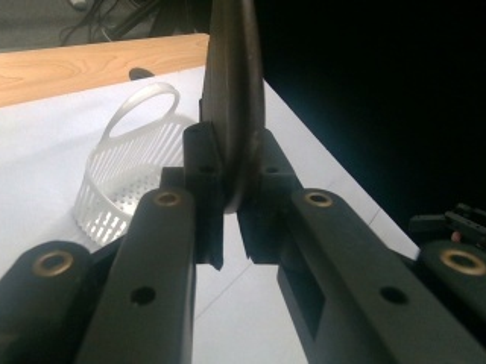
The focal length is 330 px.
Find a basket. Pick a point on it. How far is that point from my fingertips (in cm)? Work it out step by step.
Where the fingertips would meet: at (216, 167), depth: about 10.8 cm
Basket: at (129, 156), depth: about 33.9 cm
Ahead = object depth - fingertip depth = 33.9 - 10.8 = 23.1 cm
Right of the fingertips: about -7.9 cm
Down from the fingertips: about -2.1 cm
Distance = sqrt(ahead^2 + right^2 + down^2) = sqrt(23.1^2 + (-7.9)^2 + (-2.1)^2) = 24.5 cm
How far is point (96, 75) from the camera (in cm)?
47.1
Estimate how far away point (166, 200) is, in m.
0.083
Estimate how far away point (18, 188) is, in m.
0.313
